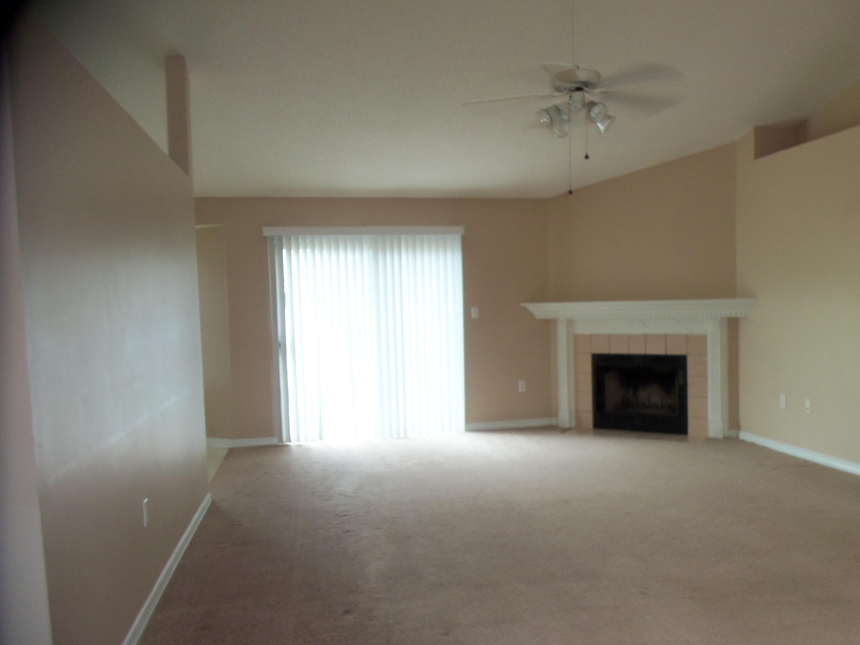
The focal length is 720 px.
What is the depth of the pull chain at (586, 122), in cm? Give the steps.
Edges: (586, 112), (586, 160)
True size ~ 27.6 cm
Apparent size = 160 - 112 = 48 px
Depth = focal length * true size / apparent size = 720 * 27.6 / 48 = 414.0 cm
